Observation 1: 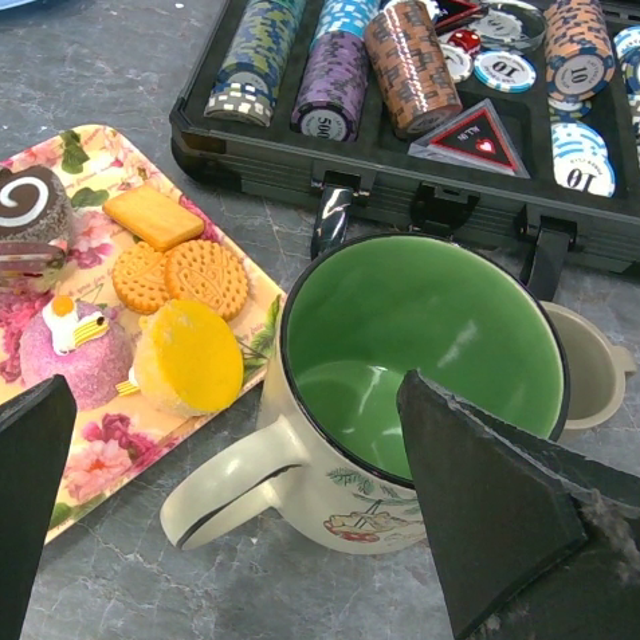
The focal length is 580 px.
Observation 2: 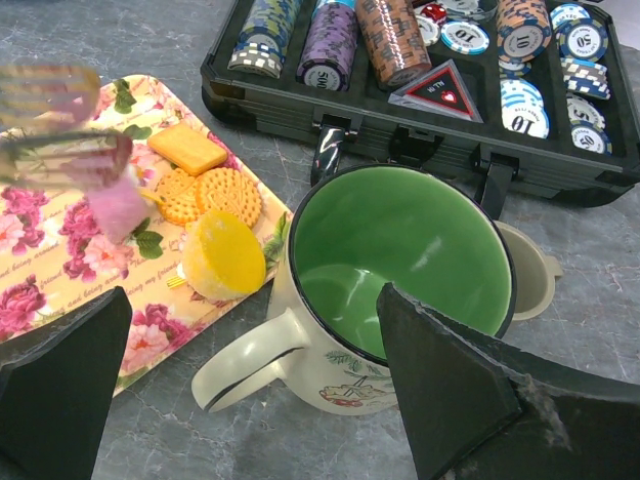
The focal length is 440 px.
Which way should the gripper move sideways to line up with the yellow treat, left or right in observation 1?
left
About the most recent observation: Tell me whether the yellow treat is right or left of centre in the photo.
left
